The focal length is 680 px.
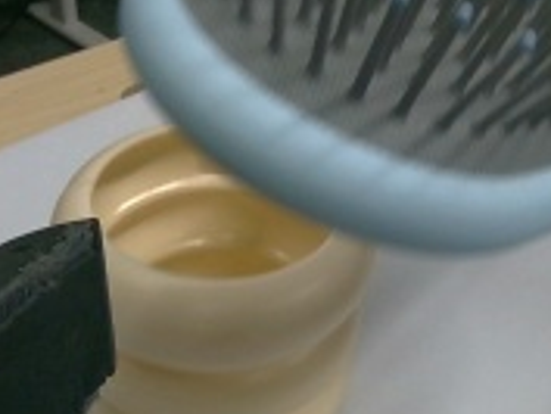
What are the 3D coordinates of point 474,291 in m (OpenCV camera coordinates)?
(0.101, 0.042, 0.331)

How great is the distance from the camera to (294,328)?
0.198m

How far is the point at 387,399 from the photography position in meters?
0.281

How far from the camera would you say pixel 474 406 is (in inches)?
11.03

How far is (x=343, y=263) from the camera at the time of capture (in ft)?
0.670

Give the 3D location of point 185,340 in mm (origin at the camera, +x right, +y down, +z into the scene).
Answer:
(-24, 37, 194)

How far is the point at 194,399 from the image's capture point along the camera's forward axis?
21.1cm

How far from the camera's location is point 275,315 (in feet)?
0.636

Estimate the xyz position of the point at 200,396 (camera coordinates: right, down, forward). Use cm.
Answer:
(-2.2, 5.7, 21.1)

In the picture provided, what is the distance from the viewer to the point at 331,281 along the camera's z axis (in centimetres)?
20.1

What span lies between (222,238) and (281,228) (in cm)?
2.6

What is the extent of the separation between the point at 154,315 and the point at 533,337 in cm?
19.8

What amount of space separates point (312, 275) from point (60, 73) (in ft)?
1.156

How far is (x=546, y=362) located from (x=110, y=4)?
192.3 cm

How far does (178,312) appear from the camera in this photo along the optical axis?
19.1cm

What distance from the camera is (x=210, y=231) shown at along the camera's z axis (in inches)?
10.65
